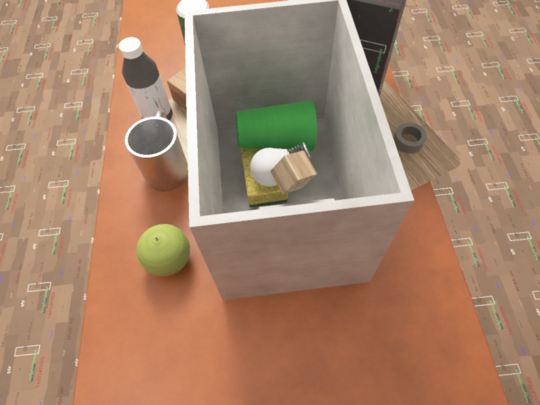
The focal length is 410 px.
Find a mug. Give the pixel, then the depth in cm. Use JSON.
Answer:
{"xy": [163, 164], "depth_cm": 58.0}

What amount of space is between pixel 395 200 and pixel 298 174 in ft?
0.531

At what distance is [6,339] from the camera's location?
116.2cm

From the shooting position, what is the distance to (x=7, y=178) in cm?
143.9

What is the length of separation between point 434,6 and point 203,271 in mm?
1791

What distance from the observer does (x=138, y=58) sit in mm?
598

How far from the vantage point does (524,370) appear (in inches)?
42.50

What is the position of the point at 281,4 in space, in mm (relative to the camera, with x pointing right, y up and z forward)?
(15, 245, 509)

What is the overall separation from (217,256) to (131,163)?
12.71 inches

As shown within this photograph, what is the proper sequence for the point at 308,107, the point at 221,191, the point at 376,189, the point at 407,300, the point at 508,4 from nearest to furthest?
1. the point at 376,189
2. the point at 407,300
3. the point at 308,107
4. the point at 221,191
5. the point at 508,4

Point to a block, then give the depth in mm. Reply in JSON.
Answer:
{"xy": [293, 171], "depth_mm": 502}

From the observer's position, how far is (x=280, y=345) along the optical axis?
0.518 meters

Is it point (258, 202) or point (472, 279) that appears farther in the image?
point (472, 279)

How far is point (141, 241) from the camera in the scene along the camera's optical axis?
533 millimetres

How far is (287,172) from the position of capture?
511 millimetres

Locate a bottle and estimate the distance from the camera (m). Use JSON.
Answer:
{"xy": [144, 80], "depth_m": 0.616}

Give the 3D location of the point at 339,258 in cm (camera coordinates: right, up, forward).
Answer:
(7.8, -6.3, 46.6)

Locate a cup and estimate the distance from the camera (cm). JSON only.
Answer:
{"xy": [277, 126], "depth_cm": 57.1}

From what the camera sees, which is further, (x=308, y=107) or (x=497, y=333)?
(x=497, y=333)

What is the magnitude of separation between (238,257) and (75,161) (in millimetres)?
1245

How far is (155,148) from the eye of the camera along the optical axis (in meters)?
0.649
